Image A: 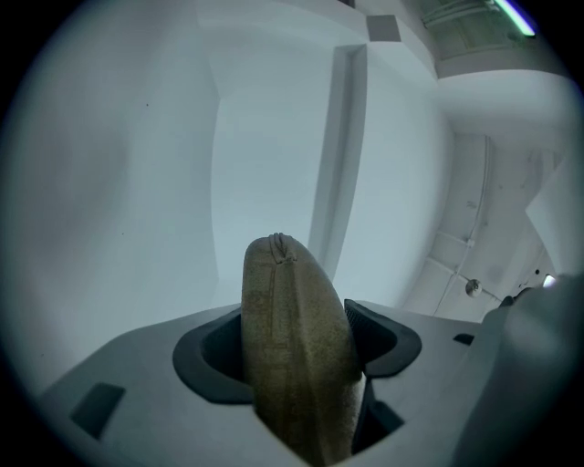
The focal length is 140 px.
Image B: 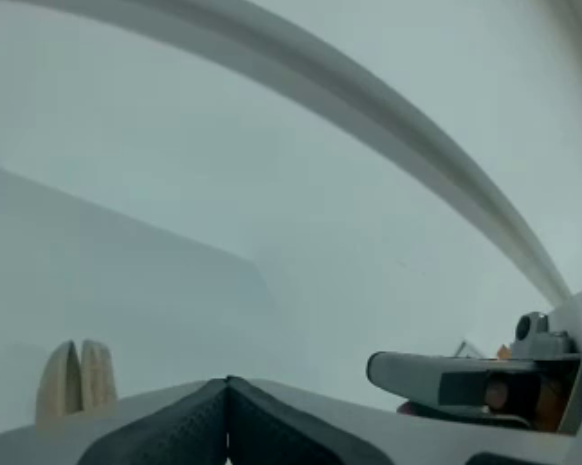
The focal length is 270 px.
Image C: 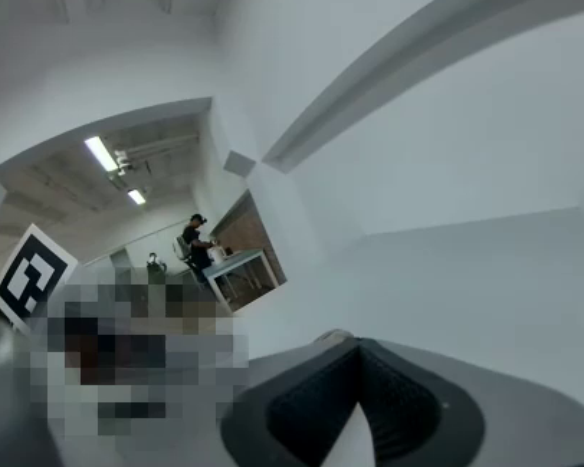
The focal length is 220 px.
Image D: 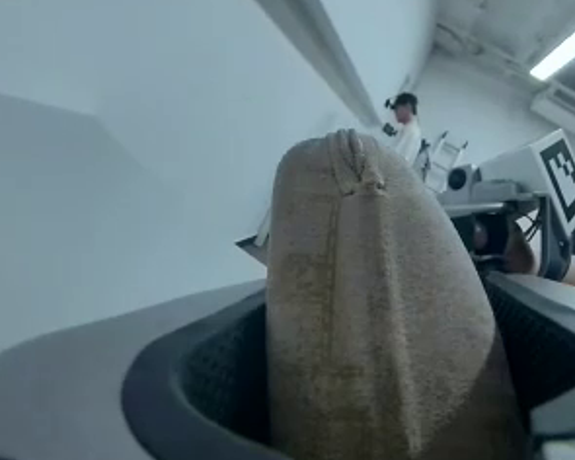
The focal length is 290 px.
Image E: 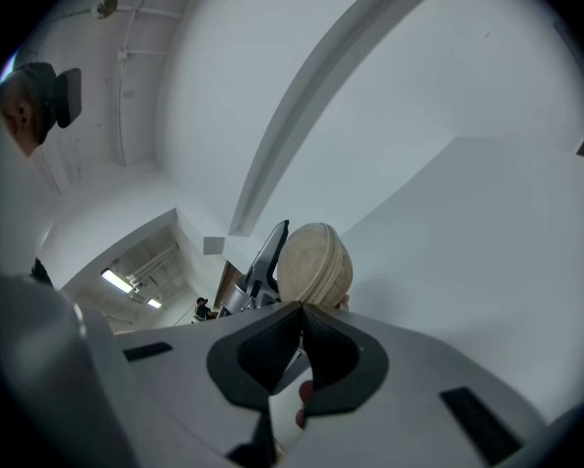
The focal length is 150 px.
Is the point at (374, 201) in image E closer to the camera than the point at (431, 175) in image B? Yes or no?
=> Yes.
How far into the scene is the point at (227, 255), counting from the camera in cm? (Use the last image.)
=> Roughly 166.5 cm.
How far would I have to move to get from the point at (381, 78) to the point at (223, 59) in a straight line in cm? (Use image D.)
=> Roughly 195.9 cm.
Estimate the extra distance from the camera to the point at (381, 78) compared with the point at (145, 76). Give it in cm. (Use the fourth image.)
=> Roughly 159.5 cm.
